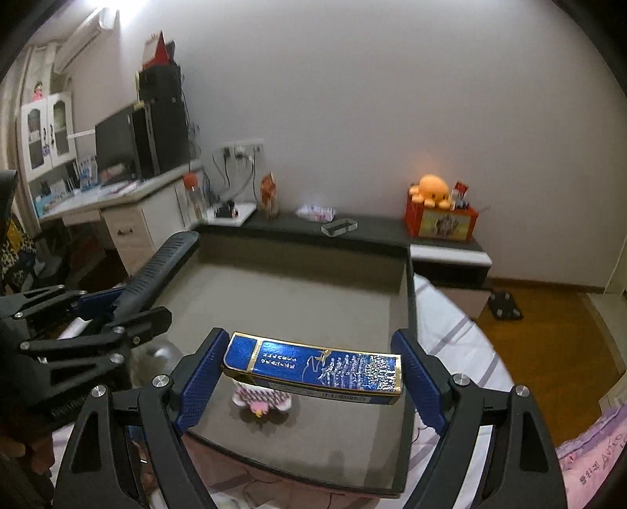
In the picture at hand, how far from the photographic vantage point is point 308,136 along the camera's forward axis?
101.7cm

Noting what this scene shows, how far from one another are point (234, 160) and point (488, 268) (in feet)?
4.355

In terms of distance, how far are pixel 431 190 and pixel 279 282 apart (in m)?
0.883

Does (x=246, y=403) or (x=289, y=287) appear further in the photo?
(x=289, y=287)

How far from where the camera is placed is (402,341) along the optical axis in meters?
0.097

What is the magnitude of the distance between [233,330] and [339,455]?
0.494 feet

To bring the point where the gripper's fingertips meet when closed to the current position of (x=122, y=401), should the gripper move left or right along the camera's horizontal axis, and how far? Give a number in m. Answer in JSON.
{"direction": "left", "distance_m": 0.066}

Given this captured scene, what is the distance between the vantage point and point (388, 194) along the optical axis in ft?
3.667

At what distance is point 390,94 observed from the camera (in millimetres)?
832

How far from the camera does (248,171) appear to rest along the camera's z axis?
1.145 m

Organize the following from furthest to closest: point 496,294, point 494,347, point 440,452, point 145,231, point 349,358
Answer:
point 496,294 → point 494,347 → point 145,231 → point 349,358 → point 440,452

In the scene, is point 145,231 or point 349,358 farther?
point 145,231

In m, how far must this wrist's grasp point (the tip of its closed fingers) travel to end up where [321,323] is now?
0.104

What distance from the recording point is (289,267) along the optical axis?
0.292 metres

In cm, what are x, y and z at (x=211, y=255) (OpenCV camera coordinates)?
(-13.6, -1.7, 31.7)

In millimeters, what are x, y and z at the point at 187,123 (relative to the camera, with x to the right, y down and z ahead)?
(-631, -749, 971)

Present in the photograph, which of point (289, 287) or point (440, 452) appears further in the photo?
point (289, 287)

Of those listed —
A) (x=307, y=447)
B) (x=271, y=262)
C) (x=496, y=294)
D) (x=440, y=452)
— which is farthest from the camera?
(x=496, y=294)

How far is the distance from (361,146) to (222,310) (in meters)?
1.032

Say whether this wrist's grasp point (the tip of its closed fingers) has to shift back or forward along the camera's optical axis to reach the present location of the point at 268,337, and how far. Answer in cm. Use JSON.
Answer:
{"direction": "forward", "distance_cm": 8.9}

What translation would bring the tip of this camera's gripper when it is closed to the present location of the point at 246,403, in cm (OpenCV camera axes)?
(-4.4, 5.7, 1.5)

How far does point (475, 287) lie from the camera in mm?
887

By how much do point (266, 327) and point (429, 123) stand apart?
1.145 meters

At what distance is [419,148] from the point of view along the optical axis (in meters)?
0.955

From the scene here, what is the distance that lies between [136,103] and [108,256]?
1653mm

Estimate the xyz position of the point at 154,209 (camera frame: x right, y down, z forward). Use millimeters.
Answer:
(-647, -246, 847)

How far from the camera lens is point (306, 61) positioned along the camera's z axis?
796 millimetres
